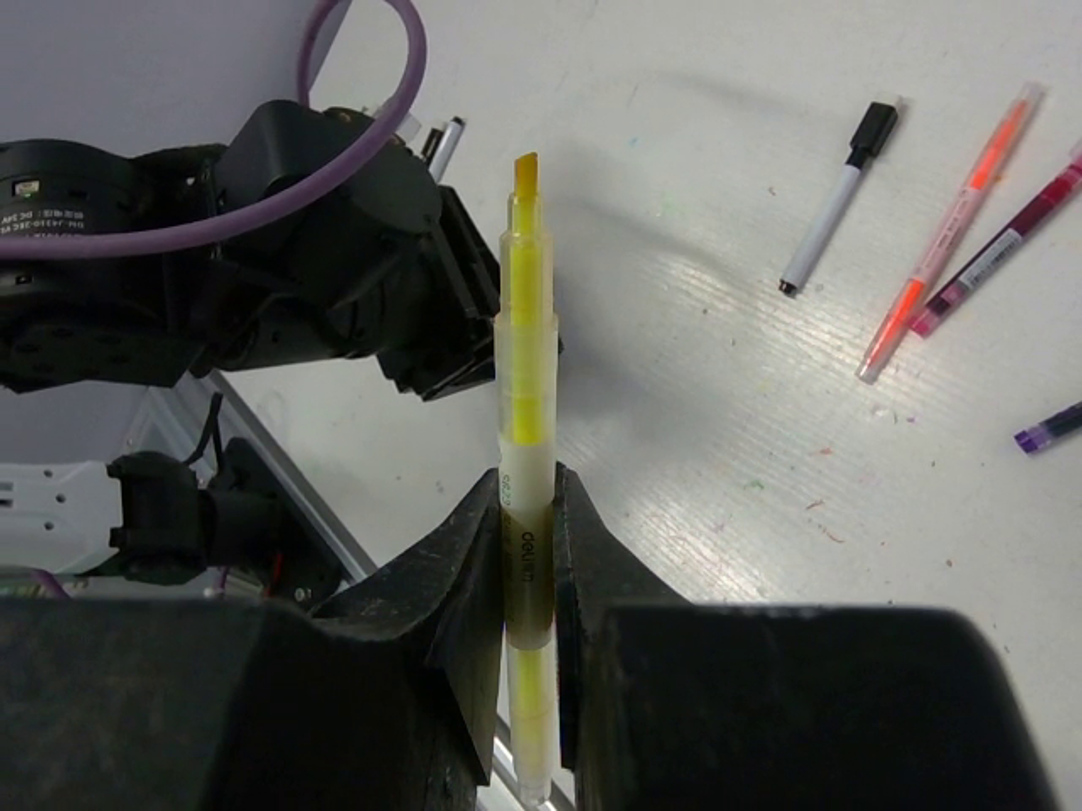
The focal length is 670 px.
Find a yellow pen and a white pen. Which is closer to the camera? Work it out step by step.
Yellow pen: at (524, 338), depth ≈ 10.3 cm
White pen: at (834, 212), depth ≈ 34.5 cm
Comparison: 10.3 < 34.5
Closer to the camera: yellow pen
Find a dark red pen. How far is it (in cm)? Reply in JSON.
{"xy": [1010, 244], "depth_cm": 29.7}
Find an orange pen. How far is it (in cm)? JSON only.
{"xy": [947, 230], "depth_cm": 31.5}
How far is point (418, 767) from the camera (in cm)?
6.3
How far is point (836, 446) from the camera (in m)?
0.333
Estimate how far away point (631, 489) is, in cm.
39.3
